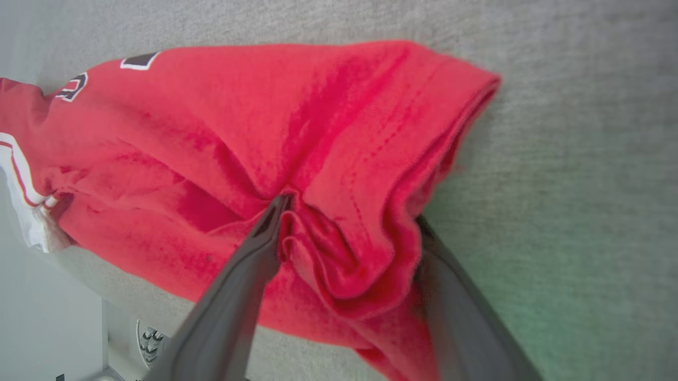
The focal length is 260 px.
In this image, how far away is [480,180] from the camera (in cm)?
7.6

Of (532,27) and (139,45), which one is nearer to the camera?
(532,27)

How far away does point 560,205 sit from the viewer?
0.221ft

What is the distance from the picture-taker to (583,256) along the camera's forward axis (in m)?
0.07

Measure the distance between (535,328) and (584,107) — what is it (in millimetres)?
63

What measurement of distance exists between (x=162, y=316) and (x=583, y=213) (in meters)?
0.24

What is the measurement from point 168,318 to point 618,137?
244 mm

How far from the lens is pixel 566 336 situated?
6.9 centimetres

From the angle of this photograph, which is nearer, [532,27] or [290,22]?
[532,27]

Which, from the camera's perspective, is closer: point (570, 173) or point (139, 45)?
point (570, 173)

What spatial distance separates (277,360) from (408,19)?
0.16 metres

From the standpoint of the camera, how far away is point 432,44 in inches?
3.03

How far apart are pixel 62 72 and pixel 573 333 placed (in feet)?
1.22

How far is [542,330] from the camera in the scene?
7.2cm

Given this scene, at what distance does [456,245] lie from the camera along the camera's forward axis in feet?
0.27

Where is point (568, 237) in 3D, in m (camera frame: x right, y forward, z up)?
(0.062, 0.067, -0.014)

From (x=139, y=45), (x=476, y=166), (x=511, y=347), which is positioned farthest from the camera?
(x=139, y=45)

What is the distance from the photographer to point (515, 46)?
0.220 feet

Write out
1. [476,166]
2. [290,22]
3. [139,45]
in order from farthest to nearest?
[139,45] → [290,22] → [476,166]

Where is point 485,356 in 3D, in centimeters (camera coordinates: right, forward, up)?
(3.2, 5.5, -3.8)

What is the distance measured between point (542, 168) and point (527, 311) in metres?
0.04

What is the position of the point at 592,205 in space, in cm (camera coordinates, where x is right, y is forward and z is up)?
(6.6, 6.4, -0.5)

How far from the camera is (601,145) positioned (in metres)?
0.06
